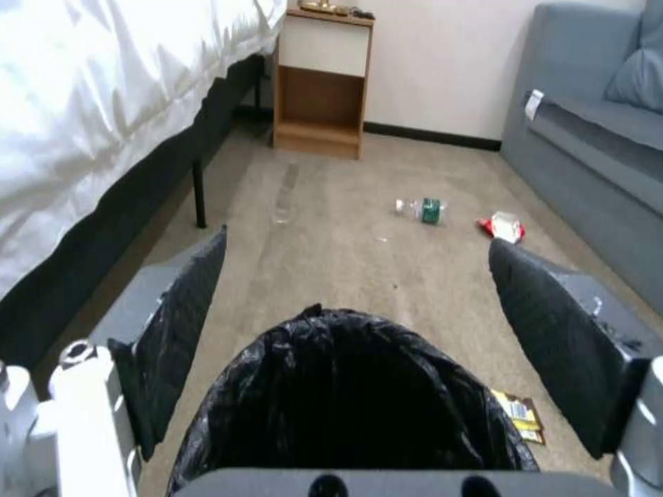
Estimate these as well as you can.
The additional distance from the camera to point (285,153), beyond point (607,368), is 1.4 metres.
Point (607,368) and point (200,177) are 1.0 metres apart.
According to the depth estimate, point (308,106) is 1.7 metres from the camera.
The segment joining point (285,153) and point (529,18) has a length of 1.3 metres.
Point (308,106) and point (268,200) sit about 0.7 metres from each other.
